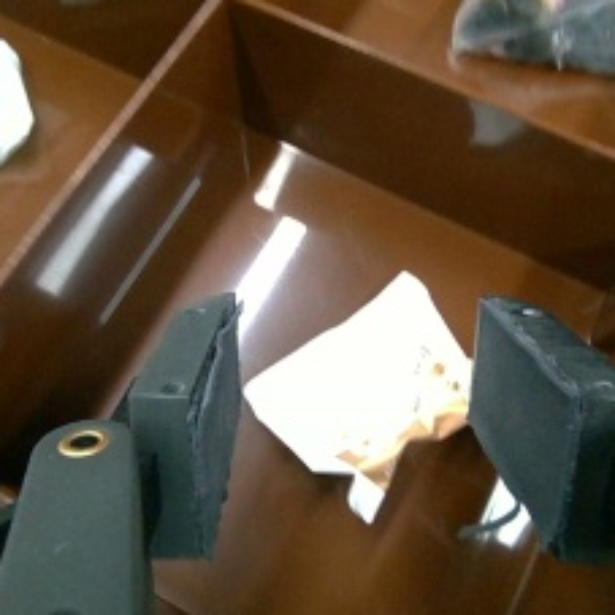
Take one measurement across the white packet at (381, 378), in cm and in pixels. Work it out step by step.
True span ~ 4.9 cm
Edge pixels: (300, 460), (442, 318)
Apparent span = sqrt((442 - 300)**2 + (460 - 318)**2) = 201 px
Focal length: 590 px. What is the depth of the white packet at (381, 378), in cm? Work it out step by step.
Depth = focal length * true span / apparent span = 590 * 4.9 / 201 = 14.4 cm
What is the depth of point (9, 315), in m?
0.114
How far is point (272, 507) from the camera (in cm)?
14.2
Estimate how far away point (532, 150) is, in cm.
12.8
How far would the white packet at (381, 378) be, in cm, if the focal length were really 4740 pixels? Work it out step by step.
Depth = focal length * true span / apparent span = 4740 * 4.9 / 201 = 115.6 cm
